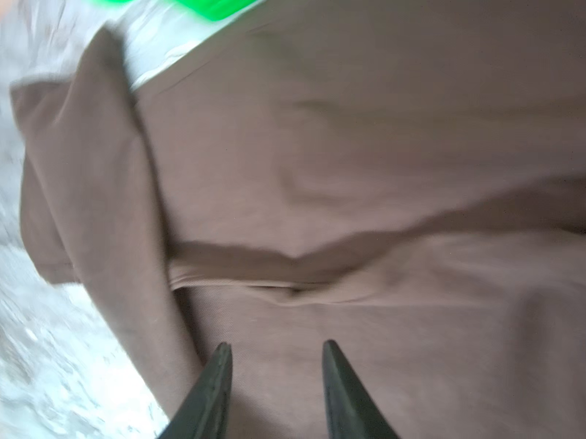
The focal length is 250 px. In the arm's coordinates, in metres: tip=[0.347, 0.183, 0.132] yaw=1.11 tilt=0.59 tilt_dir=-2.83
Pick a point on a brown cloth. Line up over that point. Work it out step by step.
Brown cloth: pixel (376, 169)
Where the gripper would land: (331, 277)
Gap right in the image ≈ 0.031 m
Gap up in the image ≈ 0.077 m
Image right, in the arm's axes = (cos(yaw), sin(yaw)) = (cos(1.11), sin(1.11)) = (0.445, 0.896)
Image up, in the arm's axes = (-sin(yaw), cos(yaw)) = (-0.896, 0.445)
Move = gap right * image right + gap up * image up = 0.031 * (0.445, 0.896) + 0.077 * (-0.896, 0.445) = (-0.055, 0.062) m
Goal = tip + move = (0.347, 0.183) + (-0.055, 0.062) = (0.292, 0.245) m
Distance to move = sqrt((-0.055)^2 + 0.062^2) = 0.083 m
Lined up already (within 0.02 m)? 0.083 >= 0.02, so no
